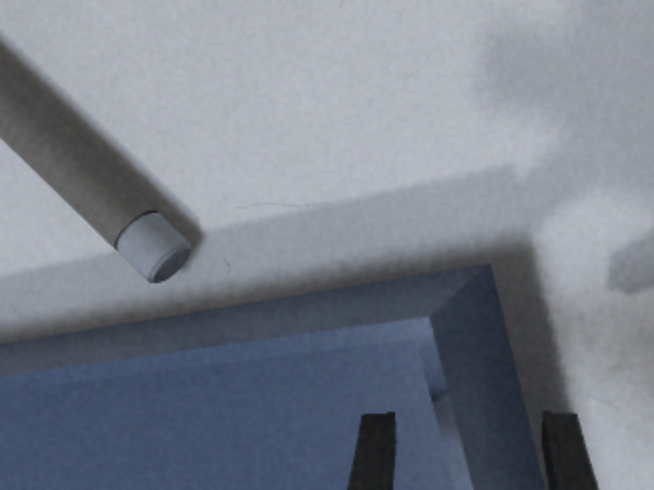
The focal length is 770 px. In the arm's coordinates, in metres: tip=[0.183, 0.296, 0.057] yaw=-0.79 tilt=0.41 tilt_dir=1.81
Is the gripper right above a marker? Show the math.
Marker: pixel (27, 127)
Spot straight below the gripper: (524, 348)
Offset right in the image ≈ -0.120 m
Offset up in the image ≈ 0.045 m
Image right, in the arm's axes = (cos(yaw), sin(yaw)) = (cos(-0.79), sin(-0.79)) = (0.704, -0.710)
Image up, in the arm's axes = (-sin(yaw), cos(yaw)) = (0.710, 0.704)
Move = offset right × image right + offset up × image up = -0.120 × (0.704, -0.710) + 0.045 × (0.710, 0.704) = (-0.053, 0.117) m
Target = tip + move = (0.183, 0.296) + (-0.053, 0.117) = (0.130, 0.413) m
Length of the move = √((-0.053)² + 0.117²) = 0.128 m
Lined up (within 0.02 m)? 0.128 ≥ 0.02, so no
